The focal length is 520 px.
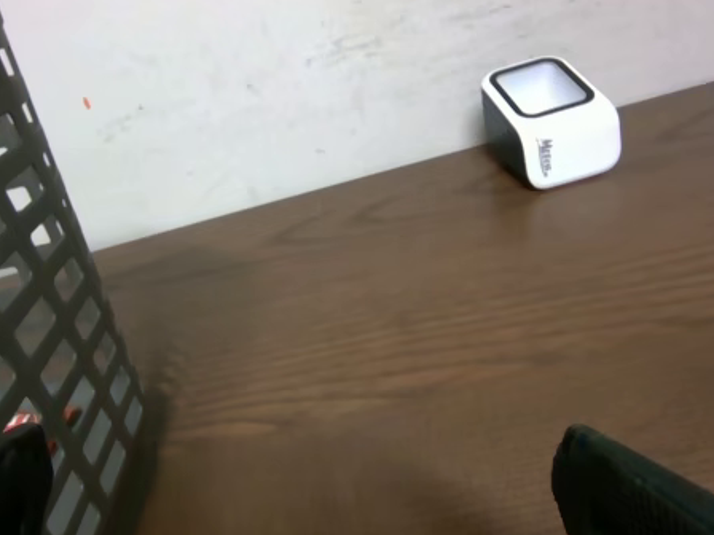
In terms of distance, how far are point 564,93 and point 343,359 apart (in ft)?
1.049

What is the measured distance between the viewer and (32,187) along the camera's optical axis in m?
0.211

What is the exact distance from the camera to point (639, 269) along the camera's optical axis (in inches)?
14.82

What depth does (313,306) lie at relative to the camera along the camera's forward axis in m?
0.420

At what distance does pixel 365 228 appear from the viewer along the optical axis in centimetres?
51.0

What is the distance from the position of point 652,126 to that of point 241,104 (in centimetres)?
42.8

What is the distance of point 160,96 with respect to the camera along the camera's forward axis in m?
0.538

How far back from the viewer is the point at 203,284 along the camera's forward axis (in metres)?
0.487

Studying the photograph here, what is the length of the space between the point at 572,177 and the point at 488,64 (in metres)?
0.174

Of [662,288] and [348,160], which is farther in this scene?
[348,160]

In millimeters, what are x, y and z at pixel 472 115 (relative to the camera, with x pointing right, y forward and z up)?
(128, 602, 172)

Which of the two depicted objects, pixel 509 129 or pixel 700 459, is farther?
pixel 509 129

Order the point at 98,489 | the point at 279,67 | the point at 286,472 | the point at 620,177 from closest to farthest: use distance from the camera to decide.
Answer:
the point at 98,489 → the point at 286,472 → the point at 620,177 → the point at 279,67

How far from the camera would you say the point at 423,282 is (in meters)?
0.417

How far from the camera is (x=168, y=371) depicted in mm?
386

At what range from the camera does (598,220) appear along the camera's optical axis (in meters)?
0.437

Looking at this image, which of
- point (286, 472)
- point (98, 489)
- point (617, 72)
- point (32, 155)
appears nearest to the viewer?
point (32, 155)

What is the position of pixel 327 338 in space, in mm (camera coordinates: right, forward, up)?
(-23, 382, -52)

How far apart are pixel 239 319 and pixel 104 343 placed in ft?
0.562

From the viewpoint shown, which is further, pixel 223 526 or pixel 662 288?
pixel 662 288

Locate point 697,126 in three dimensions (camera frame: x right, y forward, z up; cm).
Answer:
(32.8, 53.8, 13.7)

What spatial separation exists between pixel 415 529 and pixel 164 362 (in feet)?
0.774

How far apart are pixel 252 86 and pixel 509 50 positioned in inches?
10.90
